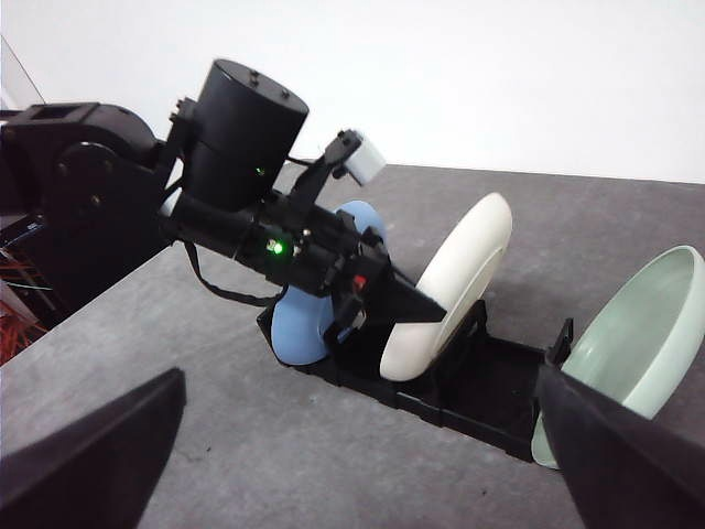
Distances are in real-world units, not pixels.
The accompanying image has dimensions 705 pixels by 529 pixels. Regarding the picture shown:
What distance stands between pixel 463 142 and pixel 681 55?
0.342 m

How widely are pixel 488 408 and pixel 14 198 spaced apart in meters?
0.420

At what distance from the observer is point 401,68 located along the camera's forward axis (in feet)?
2.803

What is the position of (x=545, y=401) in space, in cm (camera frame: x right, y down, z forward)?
(4.1, 3.1, 11.0)

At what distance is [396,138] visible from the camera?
95.5 cm

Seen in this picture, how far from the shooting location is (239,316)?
2.405 feet

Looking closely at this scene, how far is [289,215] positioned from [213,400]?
0.346 metres

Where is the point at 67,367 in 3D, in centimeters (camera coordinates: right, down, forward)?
(-44.1, 15.6, 75.0)

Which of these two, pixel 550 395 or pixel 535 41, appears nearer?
pixel 550 395

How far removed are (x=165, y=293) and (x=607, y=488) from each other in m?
0.843

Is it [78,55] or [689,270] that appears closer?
[689,270]

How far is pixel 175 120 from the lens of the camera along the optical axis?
0.315 m

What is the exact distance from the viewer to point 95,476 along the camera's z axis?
0.271 ft

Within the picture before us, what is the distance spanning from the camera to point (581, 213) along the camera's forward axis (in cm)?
69.8

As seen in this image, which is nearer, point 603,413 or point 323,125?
point 603,413

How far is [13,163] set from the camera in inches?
11.85

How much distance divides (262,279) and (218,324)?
0.104 metres

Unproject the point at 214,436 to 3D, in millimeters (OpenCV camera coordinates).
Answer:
(-165, 194, 558)

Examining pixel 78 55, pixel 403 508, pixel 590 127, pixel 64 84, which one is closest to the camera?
pixel 403 508

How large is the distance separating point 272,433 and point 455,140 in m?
0.585

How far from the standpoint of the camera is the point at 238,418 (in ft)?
1.873

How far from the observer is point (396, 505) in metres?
0.439

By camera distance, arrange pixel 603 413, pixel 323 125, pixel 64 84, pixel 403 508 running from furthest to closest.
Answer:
pixel 64 84
pixel 323 125
pixel 403 508
pixel 603 413
